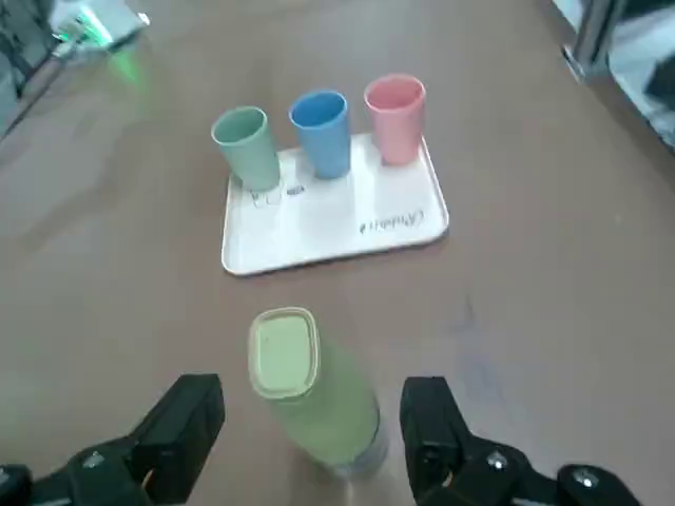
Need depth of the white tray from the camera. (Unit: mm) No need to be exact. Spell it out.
five hundred seventy millimetres
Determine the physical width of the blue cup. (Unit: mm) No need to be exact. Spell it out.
seventy millimetres
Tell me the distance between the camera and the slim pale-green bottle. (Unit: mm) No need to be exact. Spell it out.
two hundred twenty-four millimetres
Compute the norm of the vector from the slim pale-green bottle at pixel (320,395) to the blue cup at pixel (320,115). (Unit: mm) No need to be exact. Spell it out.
four hundred fifty-four millimetres
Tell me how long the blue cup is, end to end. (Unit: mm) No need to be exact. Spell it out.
one hundred nineteen millimetres
